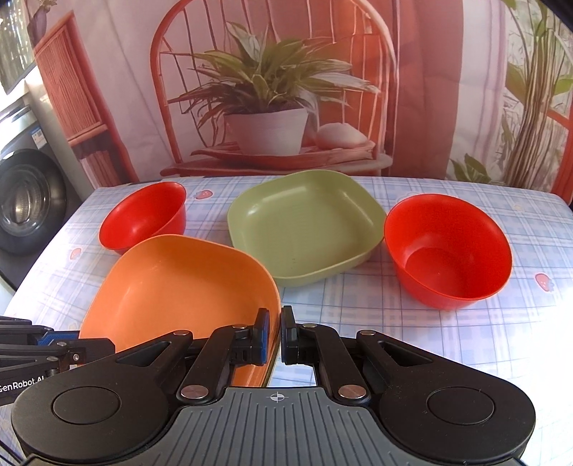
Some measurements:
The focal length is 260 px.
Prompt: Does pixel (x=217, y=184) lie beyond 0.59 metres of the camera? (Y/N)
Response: N

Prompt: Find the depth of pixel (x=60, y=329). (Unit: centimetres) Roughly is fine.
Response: Approximately 24 centimetres.

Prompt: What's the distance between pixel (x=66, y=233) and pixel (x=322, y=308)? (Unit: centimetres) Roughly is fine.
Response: Roughly 47 centimetres in a straight line.

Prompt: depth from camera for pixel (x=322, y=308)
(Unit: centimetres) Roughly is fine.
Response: Depth: 22 centimetres.

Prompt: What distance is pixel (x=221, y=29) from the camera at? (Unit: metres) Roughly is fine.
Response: About 0.30 metres.

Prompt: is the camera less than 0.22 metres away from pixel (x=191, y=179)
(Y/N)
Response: N

